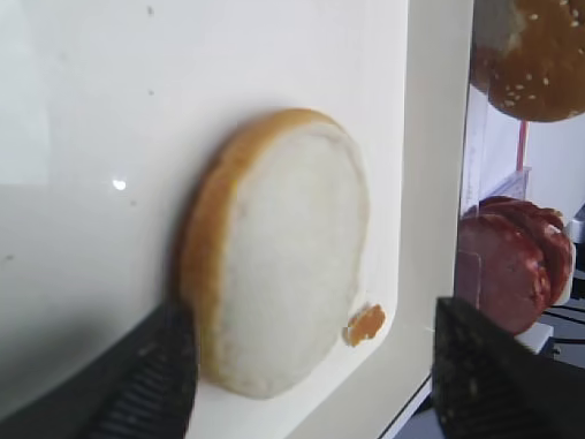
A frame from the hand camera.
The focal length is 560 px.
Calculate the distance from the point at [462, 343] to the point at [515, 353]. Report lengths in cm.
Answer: 1.1
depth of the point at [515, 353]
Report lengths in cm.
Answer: 9.0
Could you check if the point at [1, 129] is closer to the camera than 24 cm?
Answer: yes
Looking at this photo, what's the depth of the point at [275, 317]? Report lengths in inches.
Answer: 6.5
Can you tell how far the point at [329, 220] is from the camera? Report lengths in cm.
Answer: 18.1
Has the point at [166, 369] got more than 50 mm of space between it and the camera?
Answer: yes
